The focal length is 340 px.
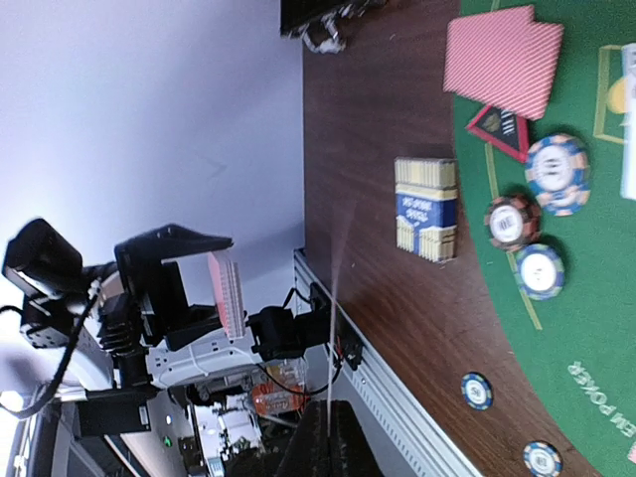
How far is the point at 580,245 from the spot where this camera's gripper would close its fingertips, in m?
0.187

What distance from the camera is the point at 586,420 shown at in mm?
165

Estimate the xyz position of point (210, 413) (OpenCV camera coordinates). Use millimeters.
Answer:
(-1383, 2181, 3596)

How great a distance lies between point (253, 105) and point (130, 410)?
2.936 ft

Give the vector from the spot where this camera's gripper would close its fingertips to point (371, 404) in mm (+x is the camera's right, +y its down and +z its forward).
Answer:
(78, 222, 411)

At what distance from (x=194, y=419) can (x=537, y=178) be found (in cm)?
437.7

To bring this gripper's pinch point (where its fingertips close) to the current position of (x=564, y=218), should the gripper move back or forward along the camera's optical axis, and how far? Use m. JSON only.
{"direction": "forward", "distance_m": 0.088}

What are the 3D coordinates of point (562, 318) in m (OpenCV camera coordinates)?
(0.167, 0.057, 0.189)

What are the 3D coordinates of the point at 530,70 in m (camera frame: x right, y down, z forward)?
(0.132, -0.106, 0.169)

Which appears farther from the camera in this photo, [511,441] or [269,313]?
[269,313]

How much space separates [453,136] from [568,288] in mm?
157

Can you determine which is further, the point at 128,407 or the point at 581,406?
the point at 128,407

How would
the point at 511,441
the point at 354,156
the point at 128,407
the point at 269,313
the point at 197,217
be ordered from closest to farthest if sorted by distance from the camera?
the point at 511,441
the point at 354,156
the point at 269,313
the point at 197,217
the point at 128,407

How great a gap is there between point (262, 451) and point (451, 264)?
3.120m

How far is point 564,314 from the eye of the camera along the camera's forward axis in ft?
0.614

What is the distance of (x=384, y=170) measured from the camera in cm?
38.1

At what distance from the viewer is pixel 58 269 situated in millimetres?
238

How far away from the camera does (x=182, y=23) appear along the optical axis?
481mm

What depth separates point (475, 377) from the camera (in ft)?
0.912

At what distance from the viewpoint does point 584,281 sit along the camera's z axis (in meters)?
0.171

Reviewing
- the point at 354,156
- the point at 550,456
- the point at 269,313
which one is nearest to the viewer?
the point at 550,456

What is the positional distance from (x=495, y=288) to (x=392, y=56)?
25.4cm

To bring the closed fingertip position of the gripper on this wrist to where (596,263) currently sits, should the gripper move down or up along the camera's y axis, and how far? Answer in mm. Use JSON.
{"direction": "up", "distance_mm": 37}

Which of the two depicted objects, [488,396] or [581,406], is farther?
[488,396]

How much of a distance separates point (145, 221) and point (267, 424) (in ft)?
11.626

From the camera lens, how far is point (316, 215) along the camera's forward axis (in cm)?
60.5

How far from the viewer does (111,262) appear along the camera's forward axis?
29.1cm
